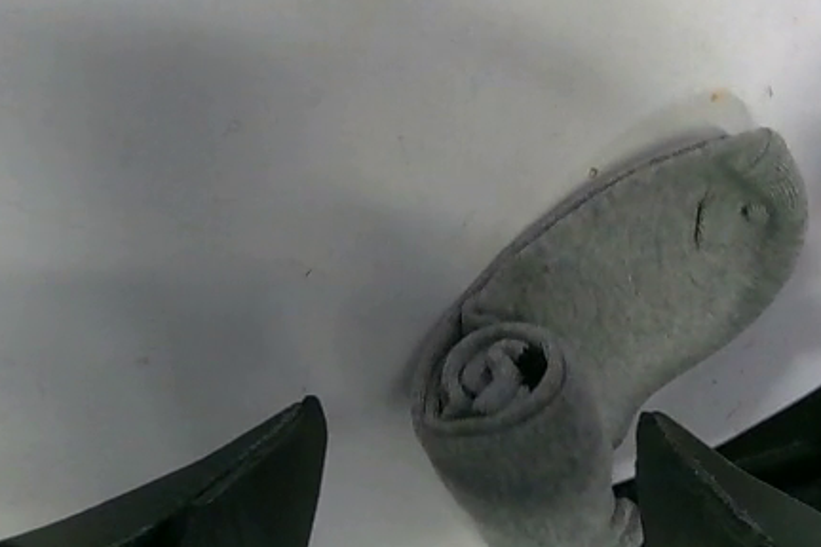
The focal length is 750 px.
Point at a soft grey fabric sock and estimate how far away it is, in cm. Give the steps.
Location: (656, 263)
Endpoints: (483, 531), (700, 141)
Size in the image = sqrt((700 - 483)^2 + (531 - 141)^2) = 446 px
Physical size: about 11.4 cm
Distance = focal length * physical size / size in the image = 750 * 11.4 / 446 = 19.2 cm
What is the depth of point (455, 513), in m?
0.210
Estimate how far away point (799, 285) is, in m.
0.259
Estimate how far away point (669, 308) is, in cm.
20.9
